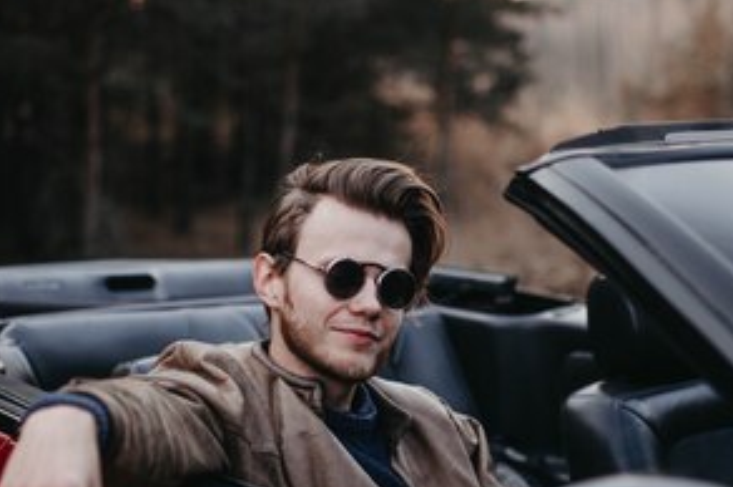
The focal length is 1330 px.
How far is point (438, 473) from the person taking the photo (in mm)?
2211

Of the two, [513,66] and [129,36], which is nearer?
[129,36]

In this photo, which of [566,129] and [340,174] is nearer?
[340,174]

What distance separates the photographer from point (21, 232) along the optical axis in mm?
21121

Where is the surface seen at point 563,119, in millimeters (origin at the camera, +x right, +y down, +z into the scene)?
(4423, -2779, 30181)

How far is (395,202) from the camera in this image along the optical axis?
221cm

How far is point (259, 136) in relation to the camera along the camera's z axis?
2640 cm

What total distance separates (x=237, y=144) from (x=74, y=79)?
9420 millimetres

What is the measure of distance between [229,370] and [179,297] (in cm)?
220

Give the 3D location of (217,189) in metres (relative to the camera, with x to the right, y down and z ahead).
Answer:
(-3.08, -1.11, 27.40)

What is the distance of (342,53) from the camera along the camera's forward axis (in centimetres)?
2422

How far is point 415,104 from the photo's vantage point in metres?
25.6

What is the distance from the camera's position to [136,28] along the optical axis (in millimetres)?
17541

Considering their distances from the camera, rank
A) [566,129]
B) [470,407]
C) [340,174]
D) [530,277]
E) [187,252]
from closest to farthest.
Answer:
[340,174] < [470,407] < [530,277] < [187,252] < [566,129]

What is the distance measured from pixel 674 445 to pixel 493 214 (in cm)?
2326

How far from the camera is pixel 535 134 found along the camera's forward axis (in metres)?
28.6

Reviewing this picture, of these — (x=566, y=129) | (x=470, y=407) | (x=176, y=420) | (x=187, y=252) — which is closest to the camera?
(x=176, y=420)

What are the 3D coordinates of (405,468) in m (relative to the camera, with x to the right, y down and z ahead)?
(0.06, 0.37, 2.18)

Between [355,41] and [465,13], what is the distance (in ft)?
6.81

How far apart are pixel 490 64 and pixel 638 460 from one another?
76.2 feet

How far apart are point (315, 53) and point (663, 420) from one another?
2190 cm

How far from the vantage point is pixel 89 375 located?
3.29 m

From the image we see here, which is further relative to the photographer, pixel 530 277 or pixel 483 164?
pixel 483 164
